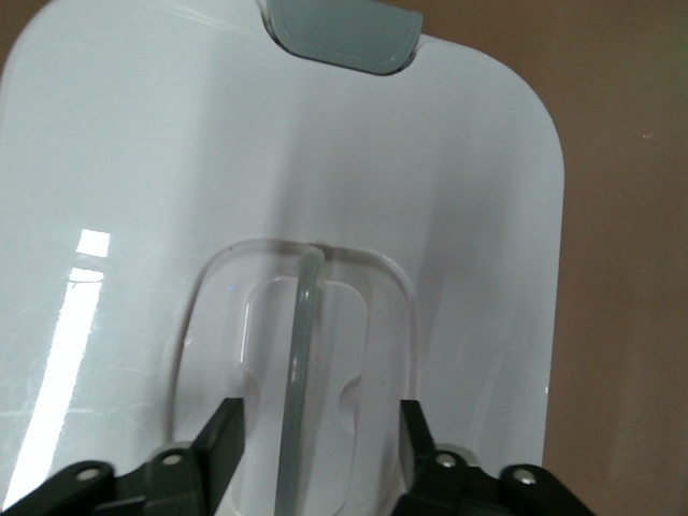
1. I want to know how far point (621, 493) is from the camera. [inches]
13.6 in
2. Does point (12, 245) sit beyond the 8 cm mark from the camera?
yes
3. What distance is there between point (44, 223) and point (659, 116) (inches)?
18.2 in
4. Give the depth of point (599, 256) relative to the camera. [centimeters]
33.7 cm
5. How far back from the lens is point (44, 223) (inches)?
8.2 in
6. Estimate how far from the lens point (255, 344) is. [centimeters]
23.3 cm
